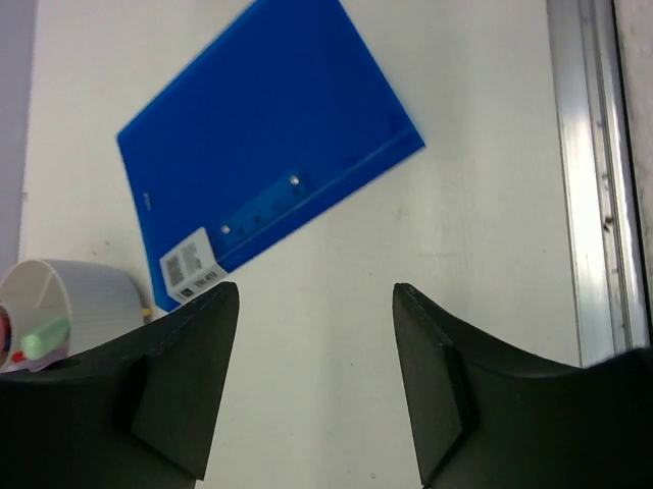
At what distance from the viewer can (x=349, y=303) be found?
0.332m

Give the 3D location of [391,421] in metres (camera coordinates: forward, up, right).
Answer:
(0.306, -0.132, 0.048)

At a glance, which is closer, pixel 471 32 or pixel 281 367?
pixel 471 32

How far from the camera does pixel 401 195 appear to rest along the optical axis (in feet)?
1.054

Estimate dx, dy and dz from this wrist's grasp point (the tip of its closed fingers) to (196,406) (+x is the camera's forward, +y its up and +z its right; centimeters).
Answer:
(-4.4, -2.6, -3.0)

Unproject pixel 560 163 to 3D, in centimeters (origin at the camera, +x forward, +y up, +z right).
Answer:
(27.2, 6.0, 15.9)

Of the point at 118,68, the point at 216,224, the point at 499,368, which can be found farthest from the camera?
the point at 118,68

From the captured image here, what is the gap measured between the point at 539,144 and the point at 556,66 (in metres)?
0.057

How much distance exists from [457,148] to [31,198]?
59.4cm

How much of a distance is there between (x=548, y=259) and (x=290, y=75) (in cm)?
27.8

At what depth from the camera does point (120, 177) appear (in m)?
0.484

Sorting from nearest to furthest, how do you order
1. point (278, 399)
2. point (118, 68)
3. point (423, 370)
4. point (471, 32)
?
point (423, 370)
point (471, 32)
point (278, 399)
point (118, 68)

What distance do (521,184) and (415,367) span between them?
217 millimetres

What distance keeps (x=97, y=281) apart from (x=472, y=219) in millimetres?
357

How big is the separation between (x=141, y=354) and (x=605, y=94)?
0.314 metres

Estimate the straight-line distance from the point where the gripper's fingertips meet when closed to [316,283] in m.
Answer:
0.199

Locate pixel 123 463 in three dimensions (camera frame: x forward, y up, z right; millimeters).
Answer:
(72, -39, -38)

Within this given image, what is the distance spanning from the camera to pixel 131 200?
1.544 feet

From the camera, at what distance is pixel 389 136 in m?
0.326

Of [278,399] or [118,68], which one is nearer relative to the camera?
[278,399]

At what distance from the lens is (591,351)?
253 mm

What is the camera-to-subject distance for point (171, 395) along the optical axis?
0.090m

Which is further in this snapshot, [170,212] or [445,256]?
[170,212]

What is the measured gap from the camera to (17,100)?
590mm

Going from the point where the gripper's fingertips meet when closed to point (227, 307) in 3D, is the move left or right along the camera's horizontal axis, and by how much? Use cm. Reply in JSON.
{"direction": "left", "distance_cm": 2.9}

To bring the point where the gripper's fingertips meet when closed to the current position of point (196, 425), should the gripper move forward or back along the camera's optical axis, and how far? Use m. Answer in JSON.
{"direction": "back", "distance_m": 0.043}

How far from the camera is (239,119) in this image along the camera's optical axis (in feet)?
1.325
